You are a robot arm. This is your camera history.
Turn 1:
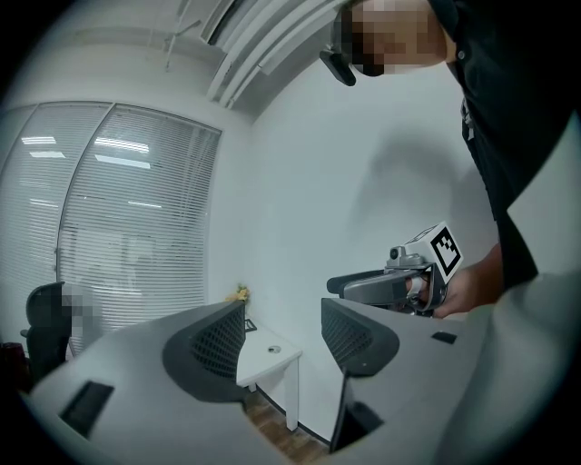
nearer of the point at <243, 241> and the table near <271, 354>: The table near <271, 354>.
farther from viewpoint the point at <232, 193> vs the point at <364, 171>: The point at <232, 193>.
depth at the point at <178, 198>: 0.825 meters.
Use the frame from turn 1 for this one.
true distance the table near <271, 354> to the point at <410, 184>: 0.881 meters.
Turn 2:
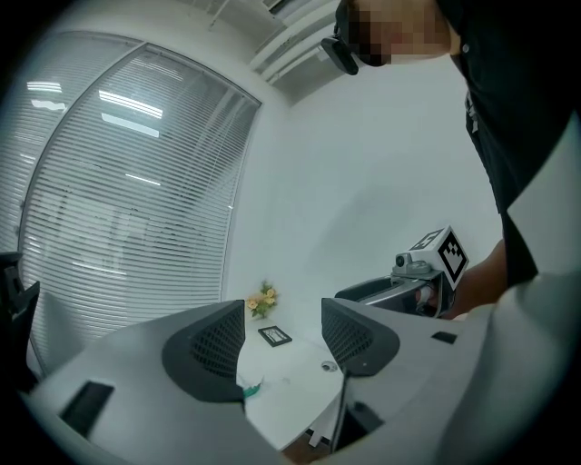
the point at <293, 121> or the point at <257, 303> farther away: The point at <293, 121>.
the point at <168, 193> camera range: 0.513 meters.
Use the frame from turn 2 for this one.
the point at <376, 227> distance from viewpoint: 0.514 meters.
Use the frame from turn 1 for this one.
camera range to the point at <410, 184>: 0.329 meters.
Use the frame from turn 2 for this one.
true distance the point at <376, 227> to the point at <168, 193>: 0.957 meters.
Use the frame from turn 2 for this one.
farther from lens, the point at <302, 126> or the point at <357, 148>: The point at <302, 126>.
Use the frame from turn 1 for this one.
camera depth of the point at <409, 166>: 0.328 meters.
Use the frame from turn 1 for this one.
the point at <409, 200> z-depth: 0.332 meters.
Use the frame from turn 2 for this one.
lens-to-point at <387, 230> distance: 0.486 meters.
